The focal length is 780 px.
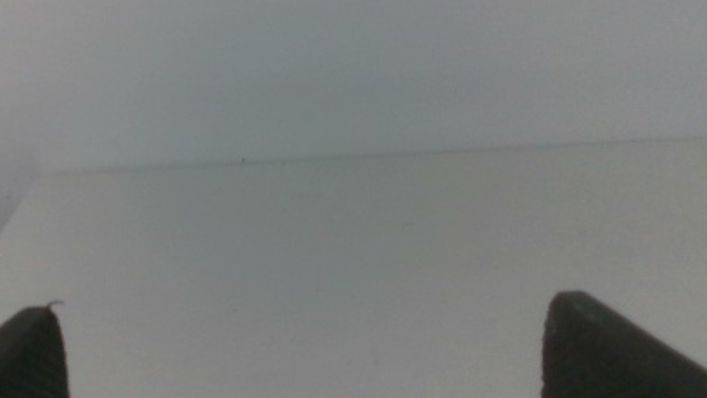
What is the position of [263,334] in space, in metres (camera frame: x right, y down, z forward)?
(-0.051, 0.077, 0.448)

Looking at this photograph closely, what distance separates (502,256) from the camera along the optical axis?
51.9cm

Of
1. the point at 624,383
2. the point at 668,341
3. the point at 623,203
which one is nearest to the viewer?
the point at 624,383

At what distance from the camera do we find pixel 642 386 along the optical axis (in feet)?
0.312

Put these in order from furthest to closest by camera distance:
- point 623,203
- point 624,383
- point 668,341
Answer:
1. point 623,203
2. point 668,341
3. point 624,383

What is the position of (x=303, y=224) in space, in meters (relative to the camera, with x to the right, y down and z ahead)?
(-0.036, 0.018, 0.562)

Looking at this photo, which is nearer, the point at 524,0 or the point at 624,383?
the point at 624,383

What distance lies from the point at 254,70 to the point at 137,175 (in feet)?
0.443

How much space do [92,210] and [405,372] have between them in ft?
0.966

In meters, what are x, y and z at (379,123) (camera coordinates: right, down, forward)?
(0.021, -0.062, 0.649)

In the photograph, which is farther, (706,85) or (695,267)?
(706,85)

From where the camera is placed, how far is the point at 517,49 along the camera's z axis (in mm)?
630

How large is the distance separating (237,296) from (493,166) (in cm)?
25.8

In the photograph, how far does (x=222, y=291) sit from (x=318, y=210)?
120 mm

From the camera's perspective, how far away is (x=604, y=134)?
67.5cm

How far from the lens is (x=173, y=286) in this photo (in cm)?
49.3

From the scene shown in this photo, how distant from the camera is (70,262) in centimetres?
52.0

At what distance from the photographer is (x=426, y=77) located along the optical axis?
633 mm

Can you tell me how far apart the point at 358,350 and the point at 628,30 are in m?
0.361

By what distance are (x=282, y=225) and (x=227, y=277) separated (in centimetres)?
7.4

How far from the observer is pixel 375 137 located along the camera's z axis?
655 millimetres

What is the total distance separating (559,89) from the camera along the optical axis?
2.135ft

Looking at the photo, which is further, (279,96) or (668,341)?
(279,96)
